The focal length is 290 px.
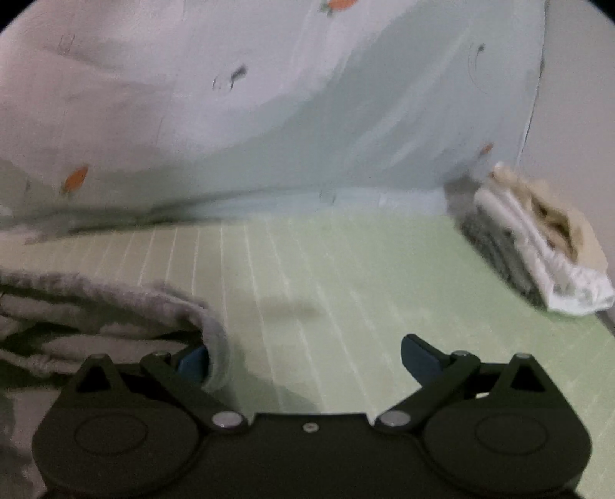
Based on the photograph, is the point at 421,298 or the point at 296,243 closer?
the point at 421,298

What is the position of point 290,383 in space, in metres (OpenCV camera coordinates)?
(-0.020, 0.102, 0.241)

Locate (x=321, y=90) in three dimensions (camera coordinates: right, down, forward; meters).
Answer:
(0.012, -0.271, 0.375)

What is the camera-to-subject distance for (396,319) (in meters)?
0.32

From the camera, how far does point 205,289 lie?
1.065 ft

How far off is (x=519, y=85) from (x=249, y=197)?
2.247ft

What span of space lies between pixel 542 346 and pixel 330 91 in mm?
485

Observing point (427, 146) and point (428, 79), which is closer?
point (428, 79)

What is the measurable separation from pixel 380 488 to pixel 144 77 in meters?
0.48

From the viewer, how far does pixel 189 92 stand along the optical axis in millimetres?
329

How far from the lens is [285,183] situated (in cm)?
49.0

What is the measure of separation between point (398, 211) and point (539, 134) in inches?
18.09

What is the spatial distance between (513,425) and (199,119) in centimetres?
45.0

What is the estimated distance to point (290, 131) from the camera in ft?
1.35

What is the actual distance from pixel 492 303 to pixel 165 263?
1.522 feet

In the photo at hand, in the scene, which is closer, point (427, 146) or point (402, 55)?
point (402, 55)

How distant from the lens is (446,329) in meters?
0.31

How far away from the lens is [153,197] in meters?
0.41

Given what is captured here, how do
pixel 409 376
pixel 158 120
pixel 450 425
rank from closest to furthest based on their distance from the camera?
pixel 450 425 → pixel 409 376 → pixel 158 120

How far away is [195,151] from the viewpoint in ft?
1.25

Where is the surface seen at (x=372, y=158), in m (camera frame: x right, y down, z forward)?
(0.110, -0.205, 0.502)

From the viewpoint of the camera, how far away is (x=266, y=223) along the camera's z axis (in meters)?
0.46

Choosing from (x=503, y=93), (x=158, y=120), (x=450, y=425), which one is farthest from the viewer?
(x=503, y=93)
